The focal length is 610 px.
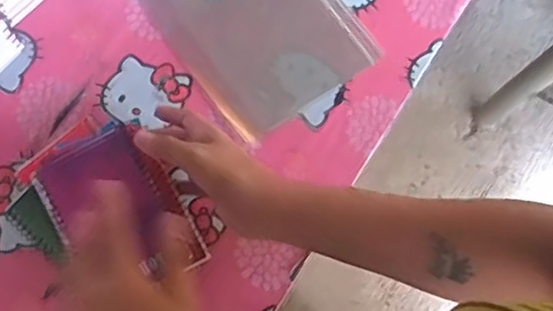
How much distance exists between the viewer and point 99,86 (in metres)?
0.588

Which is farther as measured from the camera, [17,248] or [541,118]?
[541,118]

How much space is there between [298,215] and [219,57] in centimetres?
21.9

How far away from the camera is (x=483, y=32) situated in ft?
5.752

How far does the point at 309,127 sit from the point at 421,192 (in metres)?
1.018

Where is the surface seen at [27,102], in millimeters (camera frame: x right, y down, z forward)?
(-243, -52, 572)

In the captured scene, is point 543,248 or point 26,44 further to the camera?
point 26,44

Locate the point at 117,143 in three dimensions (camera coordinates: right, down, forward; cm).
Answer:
(-13.5, -1.0, 50.8)

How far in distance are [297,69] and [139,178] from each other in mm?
208

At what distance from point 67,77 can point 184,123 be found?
148 millimetres

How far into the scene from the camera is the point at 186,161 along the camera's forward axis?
1.486 feet

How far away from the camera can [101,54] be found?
60.1cm

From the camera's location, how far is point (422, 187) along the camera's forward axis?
5.137 feet

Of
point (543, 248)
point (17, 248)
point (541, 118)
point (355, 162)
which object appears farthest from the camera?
point (541, 118)

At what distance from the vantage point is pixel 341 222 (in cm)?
46.4

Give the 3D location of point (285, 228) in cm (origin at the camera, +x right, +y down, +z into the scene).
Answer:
(0.5, 5.4, 46.7)

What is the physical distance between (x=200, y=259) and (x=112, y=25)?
0.864 ft

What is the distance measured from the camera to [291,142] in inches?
23.31

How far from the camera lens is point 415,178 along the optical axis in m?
1.562

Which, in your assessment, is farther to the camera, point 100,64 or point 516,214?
point 100,64

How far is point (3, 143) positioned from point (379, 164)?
1.106 meters

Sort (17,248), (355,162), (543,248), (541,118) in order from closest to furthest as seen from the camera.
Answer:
1. (543,248)
2. (17,248)
3. (355,162)
4. (541,118)

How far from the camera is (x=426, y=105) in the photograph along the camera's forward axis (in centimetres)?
165.4
